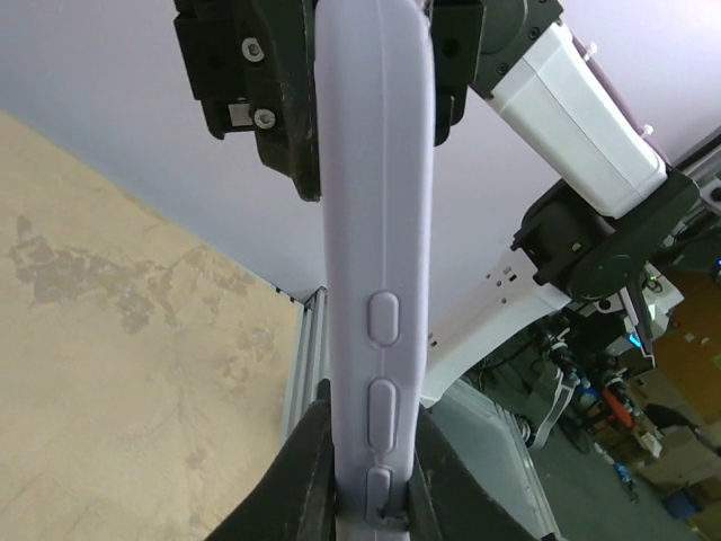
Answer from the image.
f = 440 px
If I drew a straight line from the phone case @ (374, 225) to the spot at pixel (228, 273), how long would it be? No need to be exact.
63 cm.
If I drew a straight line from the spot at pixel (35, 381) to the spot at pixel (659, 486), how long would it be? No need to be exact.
528 cm.
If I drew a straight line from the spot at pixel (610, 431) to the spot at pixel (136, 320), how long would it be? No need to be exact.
426 cm.
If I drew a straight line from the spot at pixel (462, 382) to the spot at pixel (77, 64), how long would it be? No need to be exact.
90 cm.
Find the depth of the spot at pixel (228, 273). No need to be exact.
65 cm.
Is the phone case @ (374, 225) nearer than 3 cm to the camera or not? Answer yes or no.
No.
